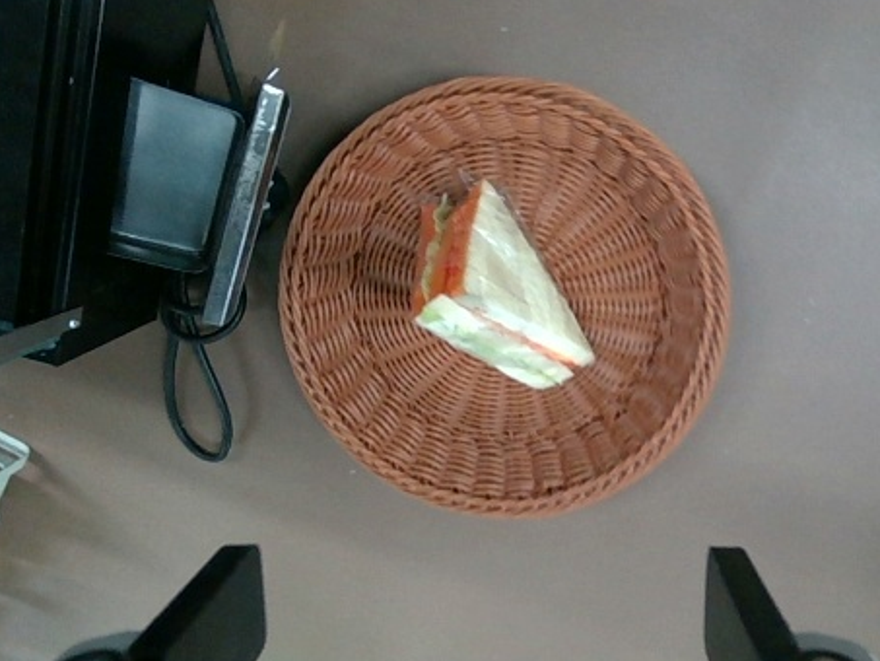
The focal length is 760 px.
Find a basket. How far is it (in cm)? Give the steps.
Pixel: (659, 257)
Endpoints: (278, 297), (727, 297)
Apparent size = 727 - 278 = 449 px
Physical size ≈ 29.0 cm
Depth = focal length · physical size / apparent size = 760 · 29.0 / 449 = 49.1 cm
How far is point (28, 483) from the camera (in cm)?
59.3
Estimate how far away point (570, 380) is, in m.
0.54
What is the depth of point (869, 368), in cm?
54.5
